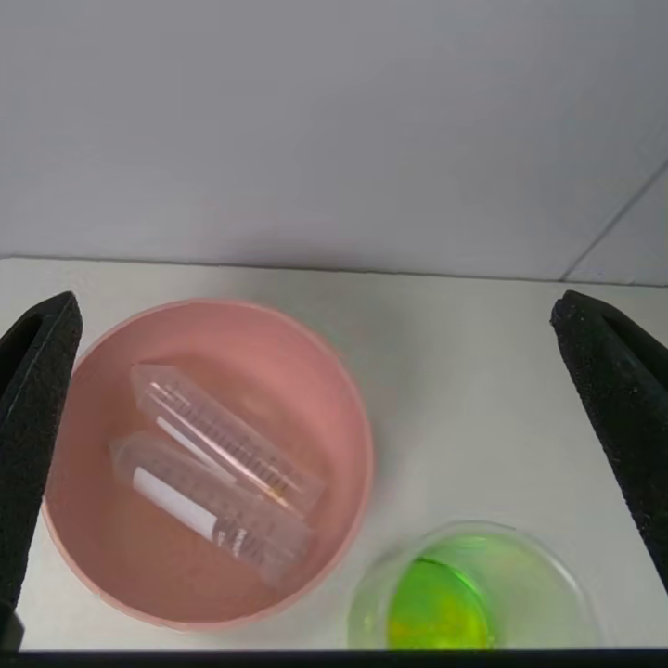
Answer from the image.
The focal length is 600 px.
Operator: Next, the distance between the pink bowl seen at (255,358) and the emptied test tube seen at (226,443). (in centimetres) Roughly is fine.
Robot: 5
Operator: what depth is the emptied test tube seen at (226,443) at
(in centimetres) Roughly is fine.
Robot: 33
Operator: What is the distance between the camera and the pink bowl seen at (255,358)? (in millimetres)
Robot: 330
